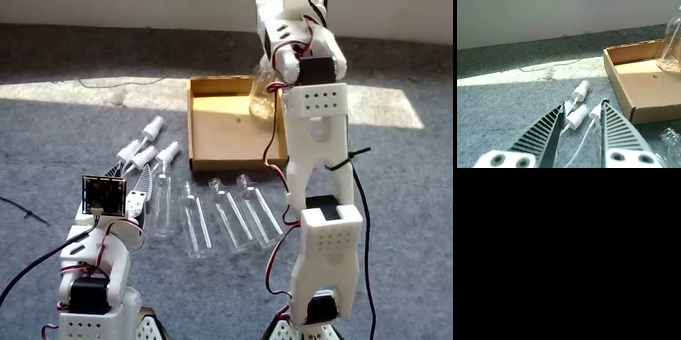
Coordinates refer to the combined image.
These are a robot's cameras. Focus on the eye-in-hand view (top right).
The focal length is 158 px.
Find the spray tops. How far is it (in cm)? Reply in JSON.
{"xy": [578, 117], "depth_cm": 23.7}
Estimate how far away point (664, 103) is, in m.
0.252
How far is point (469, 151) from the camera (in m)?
0.242
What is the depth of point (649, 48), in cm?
31.9
